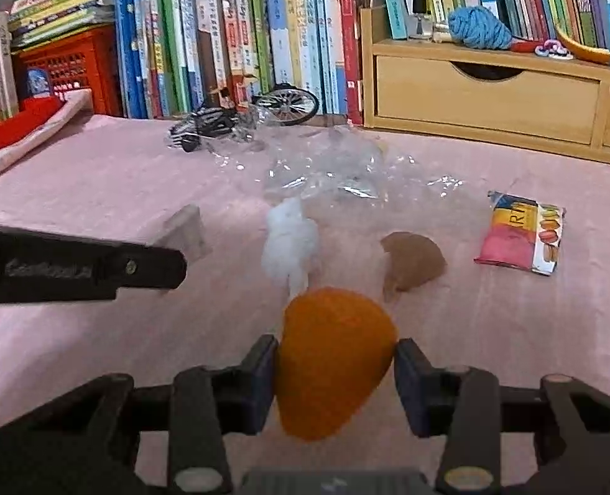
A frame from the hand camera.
What distance separates the spot at pixel column 15, row 384 from the camera? Report lengths in cm.
Answer: Approximately 20.7 cm
Which is farther out, the point located at column 332, row 362 or the spot at pixel column 241, row 151?
Answer: The spot at pixel column 241, row 151
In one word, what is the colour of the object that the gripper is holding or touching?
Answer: Orange
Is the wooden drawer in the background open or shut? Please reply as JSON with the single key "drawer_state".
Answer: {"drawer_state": "shut"}
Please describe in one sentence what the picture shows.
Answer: A gripper is positioned over a pale pink surface with a few small objects and clear plastic on it, in front of a row of books and a wooden drawer unit.
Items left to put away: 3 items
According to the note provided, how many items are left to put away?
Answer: There are 3 items left to put away.
